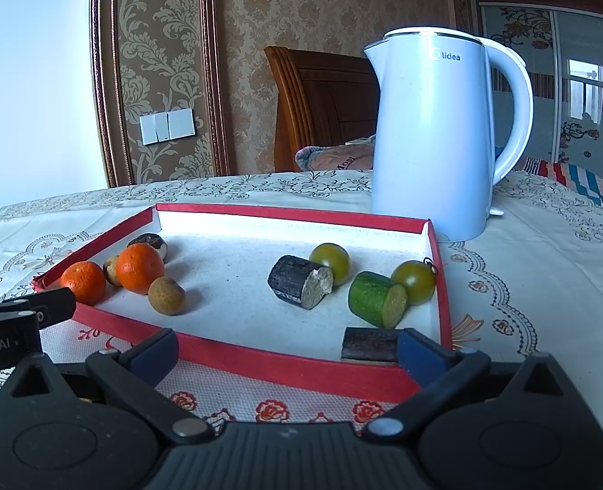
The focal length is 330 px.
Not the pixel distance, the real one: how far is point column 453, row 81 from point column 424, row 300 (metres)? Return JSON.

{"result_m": 0.224}

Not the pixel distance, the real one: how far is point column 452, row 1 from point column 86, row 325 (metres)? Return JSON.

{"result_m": 2.990}

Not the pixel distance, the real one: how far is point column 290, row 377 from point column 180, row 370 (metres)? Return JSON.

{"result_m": 0.073}

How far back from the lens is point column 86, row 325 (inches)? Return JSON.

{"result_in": 8.8}

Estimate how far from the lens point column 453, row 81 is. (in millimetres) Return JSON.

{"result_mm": 286}

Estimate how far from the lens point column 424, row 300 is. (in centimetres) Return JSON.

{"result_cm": 23.2}

